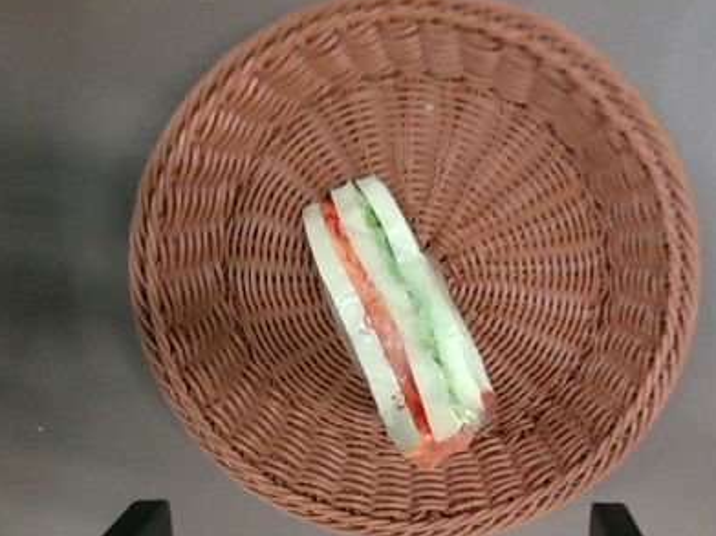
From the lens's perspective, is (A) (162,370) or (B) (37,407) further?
(B) (37,407)

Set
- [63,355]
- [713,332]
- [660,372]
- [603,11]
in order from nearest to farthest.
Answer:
[660,372] → [603,11] → [713,332] → [63,355]

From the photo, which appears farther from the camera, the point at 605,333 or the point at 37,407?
the point at 37,407

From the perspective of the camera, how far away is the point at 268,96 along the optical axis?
37.4 cm

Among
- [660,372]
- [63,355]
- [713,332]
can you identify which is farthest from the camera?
[63,355]

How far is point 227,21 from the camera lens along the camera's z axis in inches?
15.84

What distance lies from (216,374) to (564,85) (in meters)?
0.246

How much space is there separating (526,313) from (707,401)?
0.430ft

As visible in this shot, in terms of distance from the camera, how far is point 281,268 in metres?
0.414

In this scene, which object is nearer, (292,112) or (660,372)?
(660,372)

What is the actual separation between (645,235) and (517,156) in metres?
0.080

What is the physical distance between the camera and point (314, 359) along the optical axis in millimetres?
425

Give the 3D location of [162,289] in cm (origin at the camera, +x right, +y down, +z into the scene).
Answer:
(-10.2, 1.2, 38.9)

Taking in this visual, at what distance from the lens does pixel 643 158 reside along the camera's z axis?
33.0 centimetres

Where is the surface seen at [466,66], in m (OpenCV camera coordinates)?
(0.056, -0.104, 0.366)

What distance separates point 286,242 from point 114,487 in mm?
206

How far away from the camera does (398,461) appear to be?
0.426 meters

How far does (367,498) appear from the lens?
16.05 inches

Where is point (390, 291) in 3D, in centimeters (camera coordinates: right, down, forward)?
(1.6, 1.1, 34.0)

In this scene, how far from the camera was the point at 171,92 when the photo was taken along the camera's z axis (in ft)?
1.362

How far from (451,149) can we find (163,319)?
0.585 feet

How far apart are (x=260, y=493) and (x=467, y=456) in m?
0.121

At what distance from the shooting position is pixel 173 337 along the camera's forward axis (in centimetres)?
39.6
